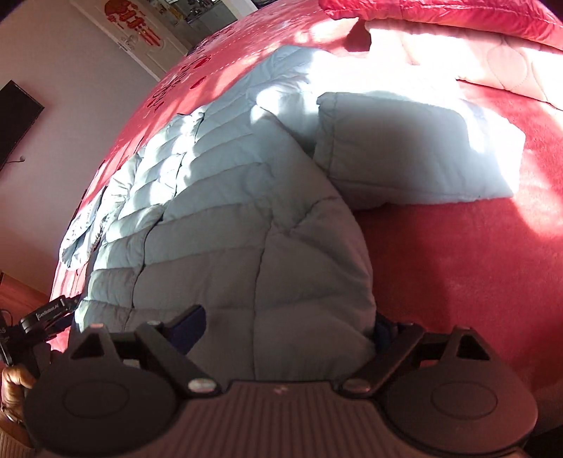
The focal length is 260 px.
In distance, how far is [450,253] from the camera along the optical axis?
0.13m

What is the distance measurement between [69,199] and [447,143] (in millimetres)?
1833

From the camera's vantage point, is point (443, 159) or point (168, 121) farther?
point (168, 121)

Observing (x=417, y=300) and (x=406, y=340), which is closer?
(x=406, y=340)

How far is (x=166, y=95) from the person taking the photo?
677mm

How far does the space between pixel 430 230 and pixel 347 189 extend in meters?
0.06

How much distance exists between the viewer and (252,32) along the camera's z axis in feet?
1.93

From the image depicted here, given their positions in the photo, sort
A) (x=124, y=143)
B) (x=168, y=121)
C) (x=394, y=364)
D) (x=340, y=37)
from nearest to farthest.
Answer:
(x=394, y=364), (x=340, y=37), (x=168, y=121), (x=124, y=143)

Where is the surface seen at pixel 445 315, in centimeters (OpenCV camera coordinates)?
(9.0, 3.7, 12.0)

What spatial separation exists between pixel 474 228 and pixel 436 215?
0.03m

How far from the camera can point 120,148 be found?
2.191ft

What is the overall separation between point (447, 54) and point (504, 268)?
229mm

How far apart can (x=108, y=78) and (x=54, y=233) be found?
4.481ft

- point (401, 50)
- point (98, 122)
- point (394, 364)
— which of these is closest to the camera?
point (394, 364)

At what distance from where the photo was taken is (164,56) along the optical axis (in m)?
1.96

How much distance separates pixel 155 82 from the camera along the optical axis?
1963mm

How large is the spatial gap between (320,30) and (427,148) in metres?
0.42

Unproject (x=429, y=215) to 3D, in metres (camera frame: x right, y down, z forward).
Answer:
(0.094, -0.020, 0.148)

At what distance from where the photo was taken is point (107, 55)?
4.741 feet

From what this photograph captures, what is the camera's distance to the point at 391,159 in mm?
137

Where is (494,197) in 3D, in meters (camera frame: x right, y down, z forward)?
(0.138, -0.032, 0.126)

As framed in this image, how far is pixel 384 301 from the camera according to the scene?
0.14 m

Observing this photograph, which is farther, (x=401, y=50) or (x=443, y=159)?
(x=401, y=50)
